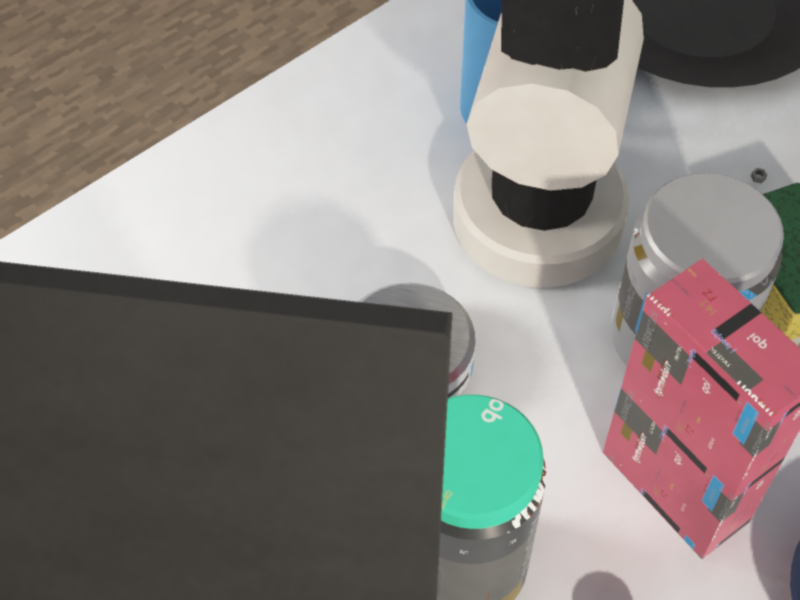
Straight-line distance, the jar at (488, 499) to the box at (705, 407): 127 mm.
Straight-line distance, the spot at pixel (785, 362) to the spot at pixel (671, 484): 138 mm.
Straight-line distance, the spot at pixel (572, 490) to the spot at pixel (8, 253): 418 mm.
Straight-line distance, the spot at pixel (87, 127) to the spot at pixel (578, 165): 1312 mm.
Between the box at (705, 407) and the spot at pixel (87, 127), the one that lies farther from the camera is the spot at pixel (87, 127).
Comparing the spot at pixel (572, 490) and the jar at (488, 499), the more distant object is the spot at pixel (572, 490).
